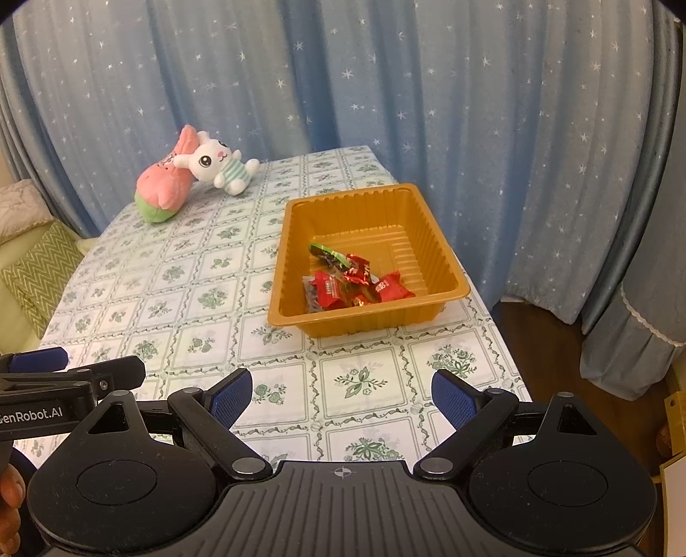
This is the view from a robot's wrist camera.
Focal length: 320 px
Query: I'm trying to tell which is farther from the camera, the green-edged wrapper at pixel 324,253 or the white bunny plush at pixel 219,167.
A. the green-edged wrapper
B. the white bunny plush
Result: B. the white bunny plush
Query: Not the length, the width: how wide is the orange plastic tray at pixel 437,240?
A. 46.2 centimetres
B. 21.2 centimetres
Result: B. 21.2 centimetres
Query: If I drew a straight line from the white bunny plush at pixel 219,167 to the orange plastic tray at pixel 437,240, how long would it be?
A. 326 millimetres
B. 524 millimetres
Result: B. 524 millimetres
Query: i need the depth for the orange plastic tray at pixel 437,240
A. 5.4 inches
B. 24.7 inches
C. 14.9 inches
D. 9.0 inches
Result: C. 14.9 inches
